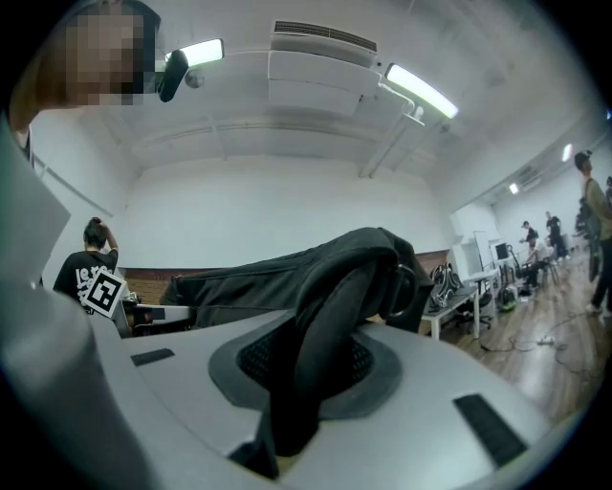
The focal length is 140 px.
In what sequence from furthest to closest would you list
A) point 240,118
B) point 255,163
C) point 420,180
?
point 420,180
point 255,163
point 240,118

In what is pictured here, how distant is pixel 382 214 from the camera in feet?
6.34

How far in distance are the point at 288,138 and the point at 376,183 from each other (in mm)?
1486

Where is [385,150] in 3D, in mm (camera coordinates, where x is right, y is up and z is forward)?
(1053, 1230, 1592)

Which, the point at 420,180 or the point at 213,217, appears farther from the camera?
the point at 420,180

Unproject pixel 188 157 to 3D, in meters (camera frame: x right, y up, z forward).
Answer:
(-1.766, 1.280, 1.610)

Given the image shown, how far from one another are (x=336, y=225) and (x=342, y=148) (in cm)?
119.7

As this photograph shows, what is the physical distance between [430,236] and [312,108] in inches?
104.29

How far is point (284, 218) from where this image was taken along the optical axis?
5.478ft

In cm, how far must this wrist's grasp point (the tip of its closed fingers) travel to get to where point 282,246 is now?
149.7

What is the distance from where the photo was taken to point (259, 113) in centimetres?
133.4

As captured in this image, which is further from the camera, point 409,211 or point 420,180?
point 420,180

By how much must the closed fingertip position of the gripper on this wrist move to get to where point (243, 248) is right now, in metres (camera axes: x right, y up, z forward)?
(-0.689, -0.007, 1.396)

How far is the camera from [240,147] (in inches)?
66.64

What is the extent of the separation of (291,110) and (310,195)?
3.625ft

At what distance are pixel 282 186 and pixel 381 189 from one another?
1.53 m

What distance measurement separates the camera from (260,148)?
5.803 ft

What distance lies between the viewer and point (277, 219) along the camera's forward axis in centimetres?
165.2

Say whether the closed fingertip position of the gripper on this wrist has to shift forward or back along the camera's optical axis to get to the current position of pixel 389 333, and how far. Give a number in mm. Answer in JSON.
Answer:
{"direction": "back", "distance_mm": 39}

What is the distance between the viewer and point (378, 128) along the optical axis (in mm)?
1638

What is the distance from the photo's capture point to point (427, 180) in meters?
2.44

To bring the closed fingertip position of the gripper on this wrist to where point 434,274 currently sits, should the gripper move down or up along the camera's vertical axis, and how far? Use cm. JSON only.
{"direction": "down", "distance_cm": 29.7}

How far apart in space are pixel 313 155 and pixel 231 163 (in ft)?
3.91

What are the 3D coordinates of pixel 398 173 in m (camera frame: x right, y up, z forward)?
(1.700, 1.288, 2.272)

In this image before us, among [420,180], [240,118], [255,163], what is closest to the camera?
[240,118]

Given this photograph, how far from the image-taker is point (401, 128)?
1226 millimetres
